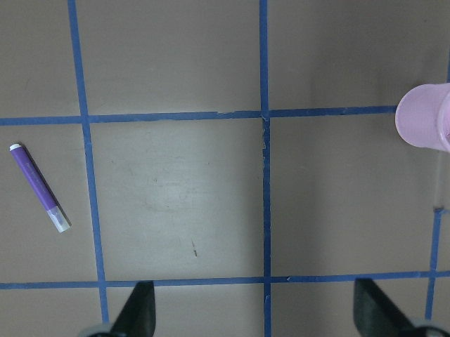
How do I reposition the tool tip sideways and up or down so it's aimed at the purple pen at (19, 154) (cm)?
That's 29.1 centimetres left and 4.7 centimetres up.
